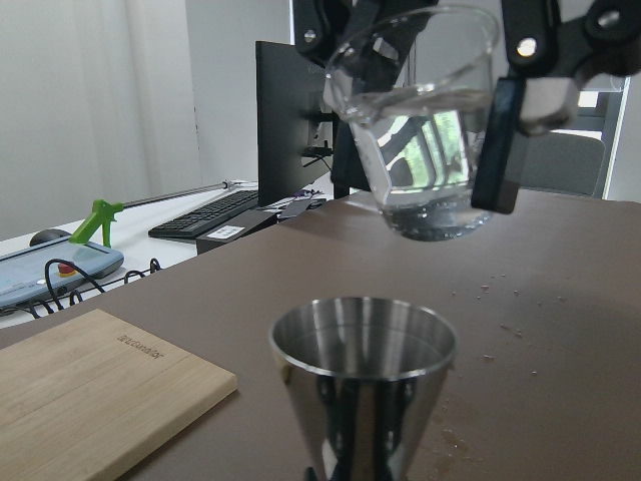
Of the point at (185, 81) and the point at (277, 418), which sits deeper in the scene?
point at (185, 81)
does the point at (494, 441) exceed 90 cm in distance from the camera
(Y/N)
N
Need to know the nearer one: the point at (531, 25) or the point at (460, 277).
point at (531, 25)
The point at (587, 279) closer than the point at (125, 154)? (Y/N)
Y
